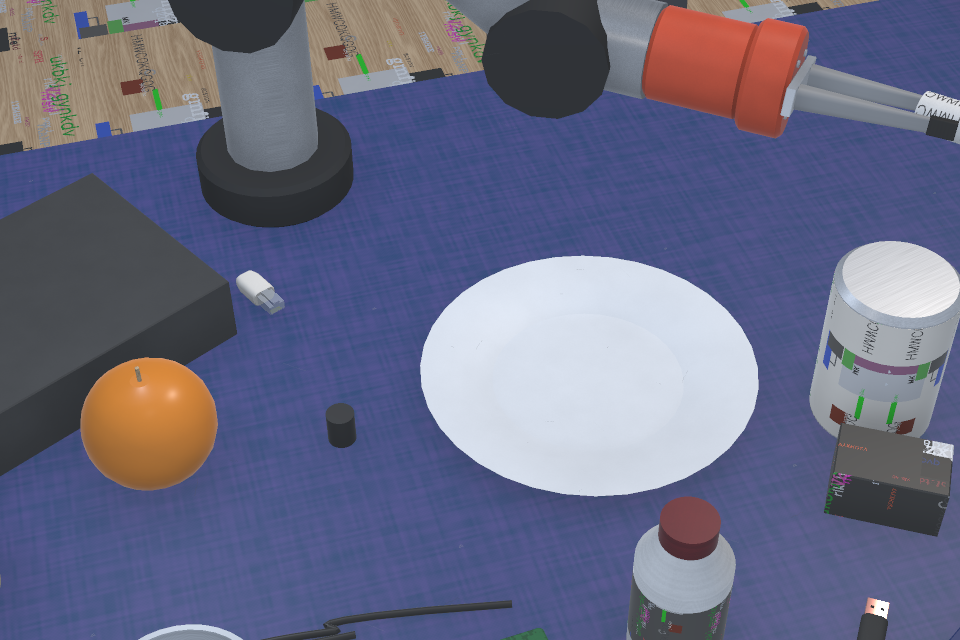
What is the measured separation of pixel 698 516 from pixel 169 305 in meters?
0.377

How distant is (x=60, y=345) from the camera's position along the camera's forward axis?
927mm

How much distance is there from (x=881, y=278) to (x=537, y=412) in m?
0.222

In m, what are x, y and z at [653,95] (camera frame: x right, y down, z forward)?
(0.115, -0.149, 1.009)

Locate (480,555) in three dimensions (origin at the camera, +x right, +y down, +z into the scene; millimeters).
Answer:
(0, 134, 868)

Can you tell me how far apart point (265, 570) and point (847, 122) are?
1.916 ft

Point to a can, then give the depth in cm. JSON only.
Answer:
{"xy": [885, 339], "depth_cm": 85.7}

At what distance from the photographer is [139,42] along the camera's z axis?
294.0 centimetres

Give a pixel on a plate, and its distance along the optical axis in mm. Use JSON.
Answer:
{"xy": [589, 375], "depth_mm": 966}

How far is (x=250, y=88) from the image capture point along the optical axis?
102.3 cm

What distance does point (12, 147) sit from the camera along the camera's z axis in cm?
269.9

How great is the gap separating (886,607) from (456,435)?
0.870ft

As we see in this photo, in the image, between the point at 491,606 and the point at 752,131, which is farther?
the point at 752,131

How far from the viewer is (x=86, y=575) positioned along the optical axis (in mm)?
860

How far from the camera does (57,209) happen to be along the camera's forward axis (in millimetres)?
1022

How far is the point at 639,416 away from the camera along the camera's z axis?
940mm

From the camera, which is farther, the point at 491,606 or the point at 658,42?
the point at 658,42

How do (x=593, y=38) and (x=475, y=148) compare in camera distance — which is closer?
(x=593, y=38)

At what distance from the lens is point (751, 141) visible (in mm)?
1150
